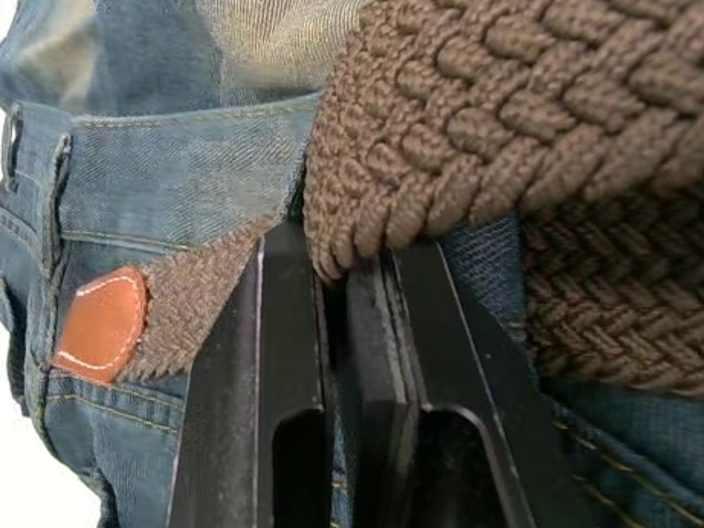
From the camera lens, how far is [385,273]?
0.069 meters

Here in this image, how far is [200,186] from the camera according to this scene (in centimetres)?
14.5

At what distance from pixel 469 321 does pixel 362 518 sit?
0.025 metres

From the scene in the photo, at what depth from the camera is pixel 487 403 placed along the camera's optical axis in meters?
0.061

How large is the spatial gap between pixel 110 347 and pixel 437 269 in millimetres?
100

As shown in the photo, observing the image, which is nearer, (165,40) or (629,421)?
(629,421)

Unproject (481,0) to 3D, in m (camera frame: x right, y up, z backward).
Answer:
(0.014, 0.028, -0.062)

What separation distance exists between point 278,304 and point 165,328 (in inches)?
2.75

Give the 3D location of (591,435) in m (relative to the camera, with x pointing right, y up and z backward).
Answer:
(0.034, -0.025, -0.090)

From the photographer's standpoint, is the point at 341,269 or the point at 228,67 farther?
the point at 228,67

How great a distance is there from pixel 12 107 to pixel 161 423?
233mm

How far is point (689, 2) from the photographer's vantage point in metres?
0.055

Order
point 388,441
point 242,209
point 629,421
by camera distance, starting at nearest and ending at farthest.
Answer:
point 388,441 → point 629,421 → point 242,209

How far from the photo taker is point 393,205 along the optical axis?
0.065 metres

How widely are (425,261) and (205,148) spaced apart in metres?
0.090

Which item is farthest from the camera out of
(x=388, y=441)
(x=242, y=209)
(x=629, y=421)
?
(x=242, y=209)

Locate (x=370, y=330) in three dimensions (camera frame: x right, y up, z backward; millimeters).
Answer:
(2, -7, -65)

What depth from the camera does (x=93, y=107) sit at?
0.659 feet

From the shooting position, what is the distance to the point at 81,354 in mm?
152

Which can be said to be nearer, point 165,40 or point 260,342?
point 260,342

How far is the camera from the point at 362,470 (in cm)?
6.4

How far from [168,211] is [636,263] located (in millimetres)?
114

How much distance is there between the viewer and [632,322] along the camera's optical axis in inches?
3.25
